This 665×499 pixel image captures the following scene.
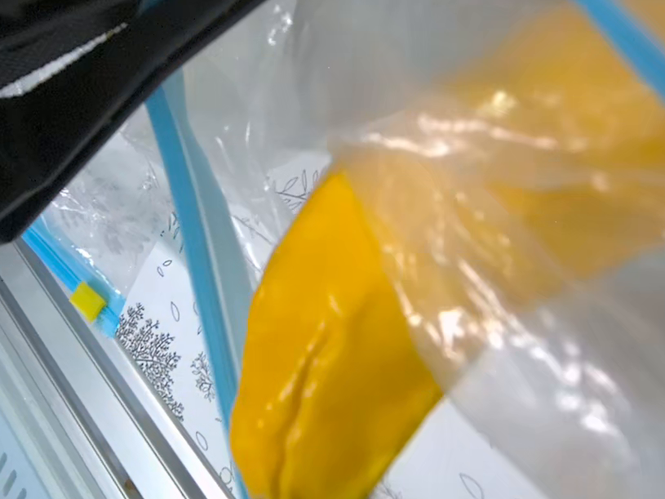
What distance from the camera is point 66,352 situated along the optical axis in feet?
0.878

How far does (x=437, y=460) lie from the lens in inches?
7.18

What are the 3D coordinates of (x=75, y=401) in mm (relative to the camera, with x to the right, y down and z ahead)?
(-126, 68, 266)

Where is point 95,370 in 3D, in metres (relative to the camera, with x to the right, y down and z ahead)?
(-0.112, 0.053, 0.258)

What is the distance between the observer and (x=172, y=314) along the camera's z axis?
9.12 inches

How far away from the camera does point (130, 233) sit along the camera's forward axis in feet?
0.794

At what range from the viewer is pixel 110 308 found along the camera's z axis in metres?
0.250

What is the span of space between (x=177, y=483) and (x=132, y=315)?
0.226ft

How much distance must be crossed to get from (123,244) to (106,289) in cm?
2.3

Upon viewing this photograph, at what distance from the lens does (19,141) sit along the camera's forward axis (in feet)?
0.306

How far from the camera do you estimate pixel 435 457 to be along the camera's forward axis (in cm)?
18.3

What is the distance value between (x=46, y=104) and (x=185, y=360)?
0.152 metres

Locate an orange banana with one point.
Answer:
(323, 378)

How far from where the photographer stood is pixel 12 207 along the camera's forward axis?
0.092 m
